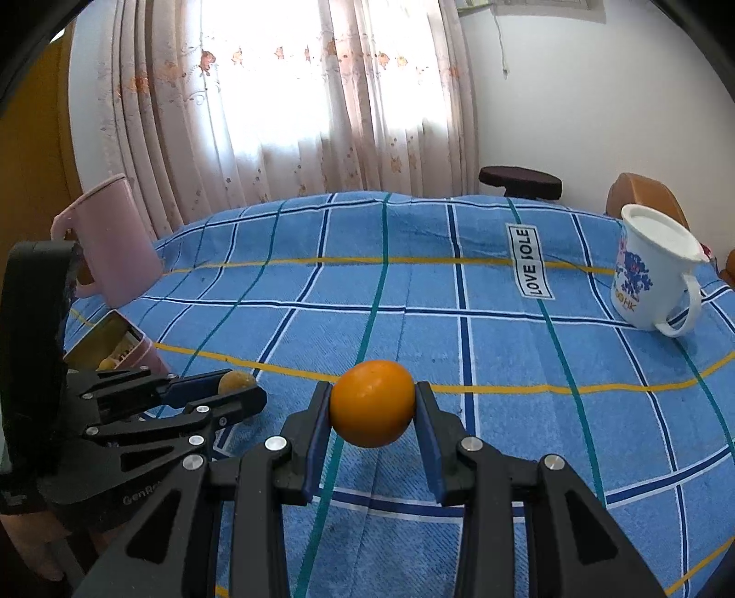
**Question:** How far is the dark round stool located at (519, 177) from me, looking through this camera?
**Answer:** about 149.6 centimetres

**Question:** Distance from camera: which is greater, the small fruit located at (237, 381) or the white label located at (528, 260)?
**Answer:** the white label

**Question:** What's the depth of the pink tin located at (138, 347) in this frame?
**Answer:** about 17.2 centimetres

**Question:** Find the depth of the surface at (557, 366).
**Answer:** about 16.7 centimetres

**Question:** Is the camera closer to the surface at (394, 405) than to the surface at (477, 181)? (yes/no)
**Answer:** yes

